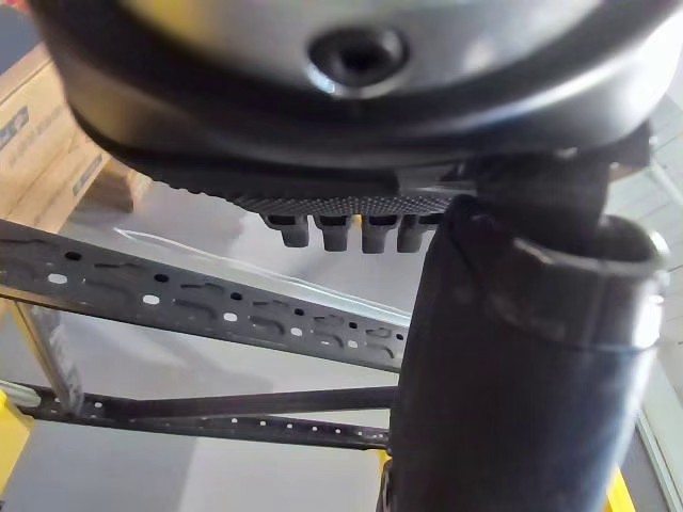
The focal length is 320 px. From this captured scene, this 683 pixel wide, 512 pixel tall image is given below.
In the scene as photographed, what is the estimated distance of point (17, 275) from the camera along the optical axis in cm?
21.7

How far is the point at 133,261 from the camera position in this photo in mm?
258

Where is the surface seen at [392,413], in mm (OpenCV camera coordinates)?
(9, 33, 76)

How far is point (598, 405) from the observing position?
4.8cm

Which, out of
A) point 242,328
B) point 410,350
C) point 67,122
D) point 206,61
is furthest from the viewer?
point 67,122

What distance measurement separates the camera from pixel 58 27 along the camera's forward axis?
0.134ft

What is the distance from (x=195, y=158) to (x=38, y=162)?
2.069 feet

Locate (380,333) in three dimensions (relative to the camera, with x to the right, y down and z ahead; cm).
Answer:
(2.7, 6.5, 34.4)

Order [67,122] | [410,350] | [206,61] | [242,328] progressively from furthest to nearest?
[67,122], [242,328], [410,350], [206,61]

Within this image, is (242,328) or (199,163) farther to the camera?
(242,328)

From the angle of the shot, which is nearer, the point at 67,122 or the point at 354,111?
the point at 354,111

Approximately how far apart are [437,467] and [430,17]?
0.236 feet

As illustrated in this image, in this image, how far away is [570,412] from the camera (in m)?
0.048

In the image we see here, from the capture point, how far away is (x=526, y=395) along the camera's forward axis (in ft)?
0.162

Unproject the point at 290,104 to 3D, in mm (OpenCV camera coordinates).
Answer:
(-9, -24, 46)

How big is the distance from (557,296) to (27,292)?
0.308 meters

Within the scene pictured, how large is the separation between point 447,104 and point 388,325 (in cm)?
32.0

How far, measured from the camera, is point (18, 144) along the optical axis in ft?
1.347

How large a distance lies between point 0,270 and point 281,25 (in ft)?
0.961

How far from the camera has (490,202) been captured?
0.055m

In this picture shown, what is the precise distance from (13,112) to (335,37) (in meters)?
0.558

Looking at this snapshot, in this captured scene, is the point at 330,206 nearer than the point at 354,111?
No

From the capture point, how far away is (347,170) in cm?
5.3
